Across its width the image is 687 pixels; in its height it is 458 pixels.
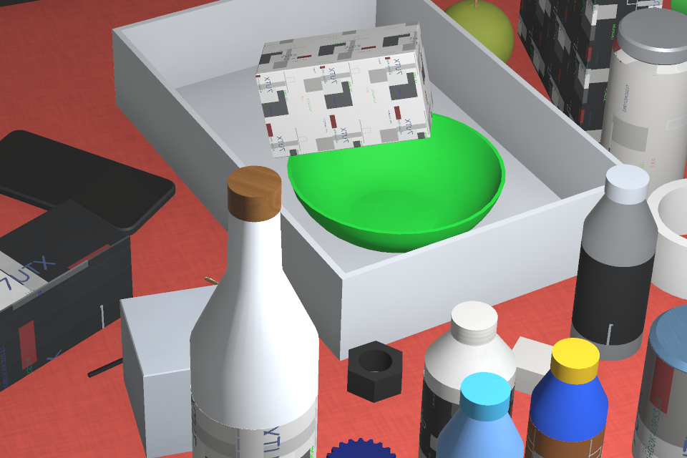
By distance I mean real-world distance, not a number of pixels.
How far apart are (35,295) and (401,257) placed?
259 millimetres

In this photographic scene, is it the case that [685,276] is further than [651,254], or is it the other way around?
[685,276]

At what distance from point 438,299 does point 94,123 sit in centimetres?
38.0

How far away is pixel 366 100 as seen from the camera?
1.53 m

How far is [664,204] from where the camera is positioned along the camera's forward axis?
1550 mm

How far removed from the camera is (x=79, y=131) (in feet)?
5.50

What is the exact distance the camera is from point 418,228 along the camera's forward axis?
5.148ft

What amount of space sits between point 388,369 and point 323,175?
23.7 centimetres

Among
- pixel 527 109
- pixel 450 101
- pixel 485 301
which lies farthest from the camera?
pixel 450 101

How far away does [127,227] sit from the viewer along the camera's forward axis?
1559 mm

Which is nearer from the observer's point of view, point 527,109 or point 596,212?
point 596,212

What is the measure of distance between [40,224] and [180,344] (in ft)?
0.58

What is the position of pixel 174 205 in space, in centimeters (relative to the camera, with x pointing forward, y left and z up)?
(159.7, 13.5, 1.9)

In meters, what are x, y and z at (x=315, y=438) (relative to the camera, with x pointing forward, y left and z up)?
(1.217, 0.017, -0.127)

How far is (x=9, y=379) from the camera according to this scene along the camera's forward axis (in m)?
1.42

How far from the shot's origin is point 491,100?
1.66 metres

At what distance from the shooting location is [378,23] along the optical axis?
5.909 feet
